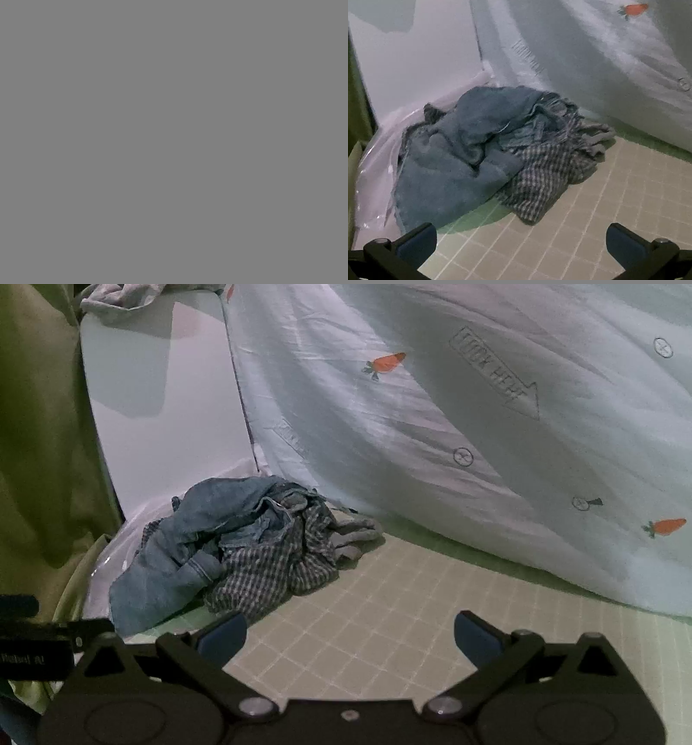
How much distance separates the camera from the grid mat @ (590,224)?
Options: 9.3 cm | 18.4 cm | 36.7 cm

36.7 cm

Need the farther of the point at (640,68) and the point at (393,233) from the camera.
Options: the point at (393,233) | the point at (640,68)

the point at (640,68)

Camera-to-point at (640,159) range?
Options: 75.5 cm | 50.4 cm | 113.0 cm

50.4 cm

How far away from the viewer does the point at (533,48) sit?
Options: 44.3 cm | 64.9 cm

64.9 cm

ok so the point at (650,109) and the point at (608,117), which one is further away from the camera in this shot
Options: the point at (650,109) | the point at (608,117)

the point at (608,117)

